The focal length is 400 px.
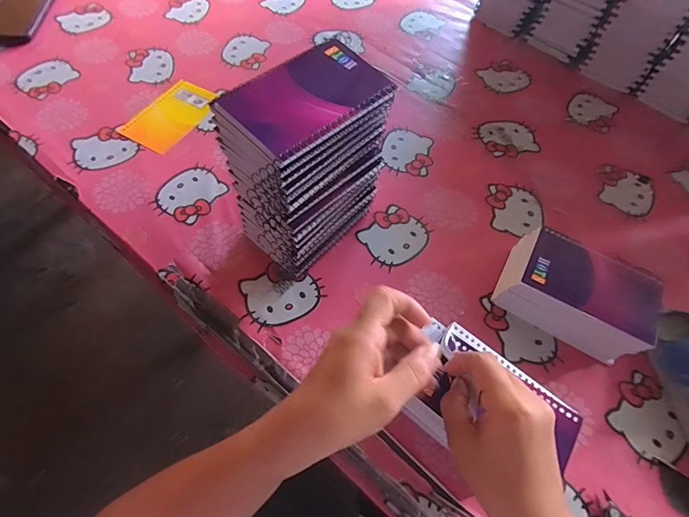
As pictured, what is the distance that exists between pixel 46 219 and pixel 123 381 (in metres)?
0.686

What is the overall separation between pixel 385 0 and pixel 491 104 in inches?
12.46

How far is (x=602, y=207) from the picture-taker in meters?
0.531

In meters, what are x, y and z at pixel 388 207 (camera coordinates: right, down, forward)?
(0.056, -0.065, 0.506)

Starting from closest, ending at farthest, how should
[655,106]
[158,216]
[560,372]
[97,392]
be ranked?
1. [560,372]
2. [158,216]
3. [655,106]
4. [97,392]

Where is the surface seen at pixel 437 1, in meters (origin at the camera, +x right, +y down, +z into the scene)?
(0.177, -0.489, 0.755)

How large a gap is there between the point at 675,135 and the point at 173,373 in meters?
1.355

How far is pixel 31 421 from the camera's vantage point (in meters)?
1.153

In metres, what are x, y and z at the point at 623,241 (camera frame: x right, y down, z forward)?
(0.352, -0.021, 0.501)

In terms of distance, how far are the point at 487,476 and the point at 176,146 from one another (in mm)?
516

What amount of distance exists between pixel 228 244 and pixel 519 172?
0.401 metres

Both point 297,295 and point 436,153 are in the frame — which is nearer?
point 297,295

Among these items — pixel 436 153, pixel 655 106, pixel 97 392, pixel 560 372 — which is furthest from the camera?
pixel 97 392

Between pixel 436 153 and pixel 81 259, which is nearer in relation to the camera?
pixel 436 153

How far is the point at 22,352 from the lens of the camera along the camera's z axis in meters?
1.200

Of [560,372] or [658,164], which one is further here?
[658,164]

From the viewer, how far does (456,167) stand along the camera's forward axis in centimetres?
54.2

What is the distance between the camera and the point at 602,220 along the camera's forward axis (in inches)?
20.45

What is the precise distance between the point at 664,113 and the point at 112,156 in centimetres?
82.2

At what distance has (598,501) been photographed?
1.161 ft

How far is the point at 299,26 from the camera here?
2.236ft

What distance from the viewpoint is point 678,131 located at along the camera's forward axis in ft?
2.003

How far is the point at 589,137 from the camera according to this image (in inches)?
23.33
